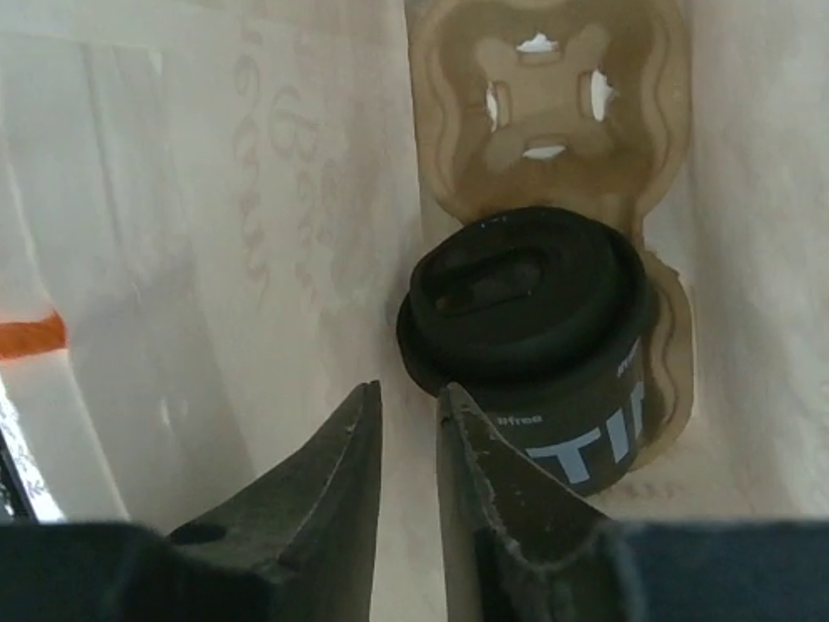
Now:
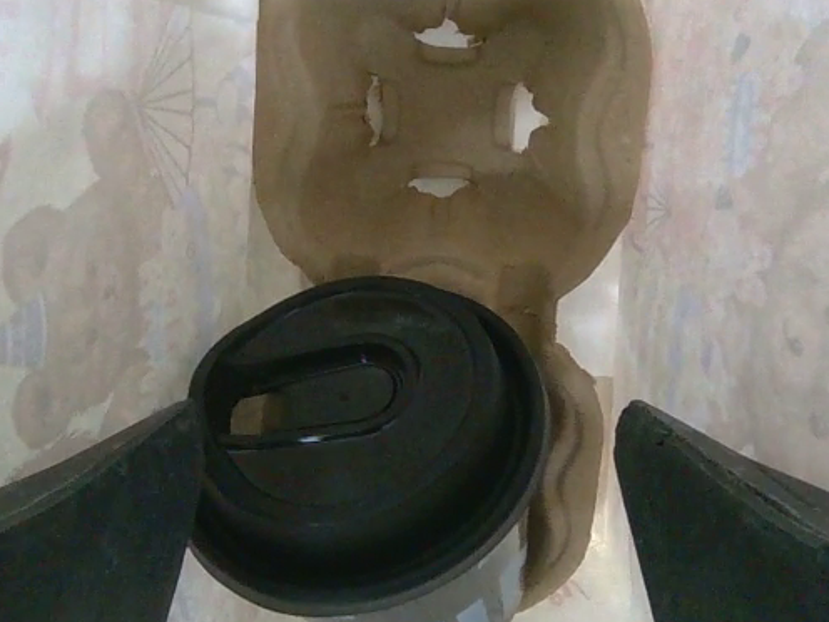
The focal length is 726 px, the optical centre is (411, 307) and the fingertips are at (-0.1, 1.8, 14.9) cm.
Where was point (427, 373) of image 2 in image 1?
[564, 259]
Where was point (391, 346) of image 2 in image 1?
[538, 247]
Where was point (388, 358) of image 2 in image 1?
[536, 255]
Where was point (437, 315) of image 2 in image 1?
[565, 224]
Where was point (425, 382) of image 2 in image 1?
[563, 264]
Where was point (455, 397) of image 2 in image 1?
[587, 278]
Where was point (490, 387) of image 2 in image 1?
[608, 265]
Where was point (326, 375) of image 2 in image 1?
[496, 271]
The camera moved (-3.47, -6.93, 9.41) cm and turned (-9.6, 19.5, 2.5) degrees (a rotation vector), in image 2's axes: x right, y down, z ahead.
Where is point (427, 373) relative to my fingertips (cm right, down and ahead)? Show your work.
Match in image 1: (564, 259)
Lens distortion: small
Corrected for the turn = (564, 259) rotated by (9.6, -19.5, -2.5) degrees = (309, 133)
Disparity in y = 133 - 373 = -240 px
Pixels from centre = 133 - 307 = -174 px
Depth = (focal length × move down - pixels from centre × move ahead) / disparity = (726 × (-6.93) - (-174) × 9.41) / (-240) = (-5031.18 - (-1637.34)) / (-240) = -3393.84 / (-240) = 14.1 cm
Right of the camera = (x - centre x) × depth / focal length = (427 - 411) × 14.1 / 726 = 0.3 cm
Down from the camera = (y - centre y) × depth / focal length = (373 - 307) × 14.1 / 726 = 1.3 cm
From the fingertips = (right, down, depth) - fingertips = (0.3, 1.3, 14.1) - (-0.1, 1.8, 14.9) = (0.4, -0.5, -0.8) cm
If I closed now, would that point be between the fingertips? yes
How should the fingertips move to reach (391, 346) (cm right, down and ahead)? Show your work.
Match in image 1: (538, 247)
Lens distortion: small
Corrected for the turn = (538, 247) rotated by (9.6, -19.5, -2.5) degrees = (282, 120)
Disparity in y = 120 - 346 = -226 px
Pixels from centre = 120 - 307 = -187 px
Depth = (focal length × move down - pixels from centre × move ahead) / disparity = (726 × (-6.93) - (-187) × 9.41) / (-226) = (-5031.18 - (-1759.67)) / (-226) = -3271.51 / (-226) = 14.5 cm
Right of the camera = (x - centre x) × depth / focal length = (391 - 411) × 14.5 / 726 = -0.4 cm
Down from the camera = (y - centre y) × depth / focal length = (346 - 307) × 14.5 / 726 = 0.8 cm
From the fingertips = (right, down, depth) - fingertips = (-0.4, 0.8, 14.5) - (-0.1, 1.8, 14.9) = (-0.3, -1.0, -0.4) cm
If I closed now, would that point be between the fingertips? maybe
